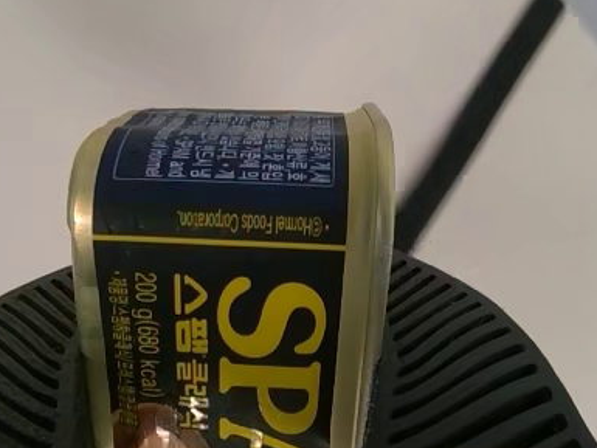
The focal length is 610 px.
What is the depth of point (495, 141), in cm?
37.4
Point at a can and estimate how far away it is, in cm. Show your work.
Position in the image: (230, 230)
Opposite edges: (82, 348), (379, 348)
Size in pixels = 379 - 82 = 297 px
Physical size ≈ 4.5 cm
Distance from the camera = focal length · physical size / size in pixels = 610 · 4.5 / 297 = 9.2 cm
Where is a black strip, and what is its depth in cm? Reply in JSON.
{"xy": [545, 10], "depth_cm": 38.8}
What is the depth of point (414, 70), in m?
0.355
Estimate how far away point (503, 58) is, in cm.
37.6
